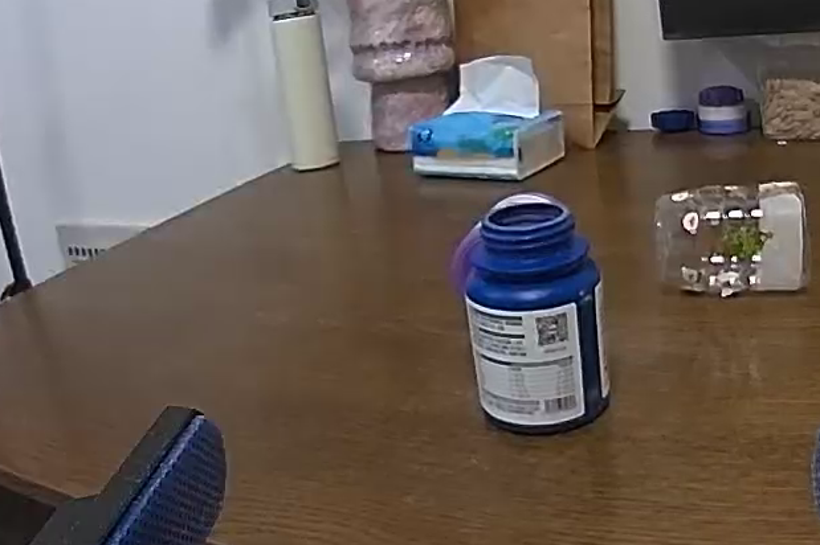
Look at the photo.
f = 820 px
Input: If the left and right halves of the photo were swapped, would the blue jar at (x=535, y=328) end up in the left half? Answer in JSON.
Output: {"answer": "yes"}
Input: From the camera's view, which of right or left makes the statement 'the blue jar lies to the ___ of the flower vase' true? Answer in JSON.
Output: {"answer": "right"}
